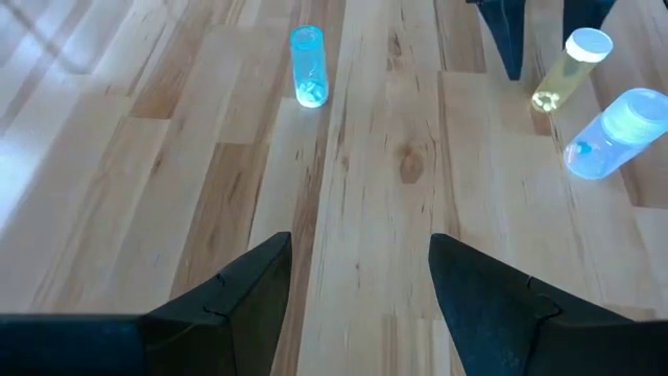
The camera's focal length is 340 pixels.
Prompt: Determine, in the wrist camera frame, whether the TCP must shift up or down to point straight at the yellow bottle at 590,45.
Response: up

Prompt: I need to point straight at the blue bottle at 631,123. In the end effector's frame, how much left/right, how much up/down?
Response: right 16.4 cm, then up 2.5 cm

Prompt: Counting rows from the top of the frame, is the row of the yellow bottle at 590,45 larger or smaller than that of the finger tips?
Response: smaller

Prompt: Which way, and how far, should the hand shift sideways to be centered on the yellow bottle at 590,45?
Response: right 15.8 cm

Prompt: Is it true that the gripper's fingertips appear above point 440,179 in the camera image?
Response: no

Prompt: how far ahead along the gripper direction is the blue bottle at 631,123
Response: 10.4 cm

